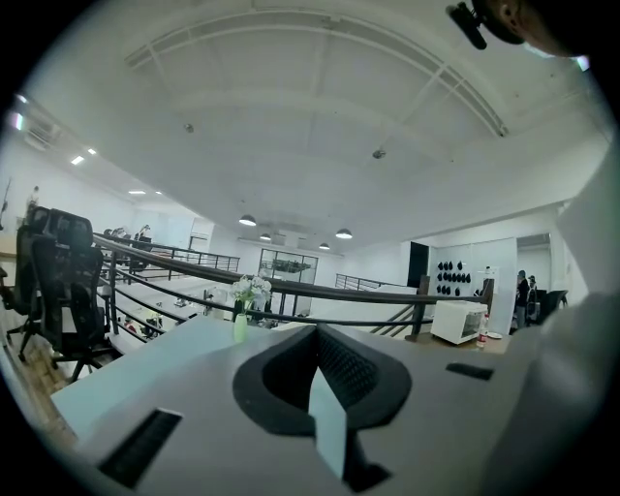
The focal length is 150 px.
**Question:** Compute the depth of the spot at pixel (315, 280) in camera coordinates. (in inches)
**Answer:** about 289.6 in

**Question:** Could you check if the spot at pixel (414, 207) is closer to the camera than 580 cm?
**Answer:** yes

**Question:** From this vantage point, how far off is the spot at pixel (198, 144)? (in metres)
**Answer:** about 2.337 m

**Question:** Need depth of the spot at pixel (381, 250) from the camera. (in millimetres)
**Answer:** about 4712 mm

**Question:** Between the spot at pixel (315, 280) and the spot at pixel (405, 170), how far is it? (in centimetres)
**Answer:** about 606.0 cm

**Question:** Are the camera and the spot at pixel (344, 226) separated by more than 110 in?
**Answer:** yes

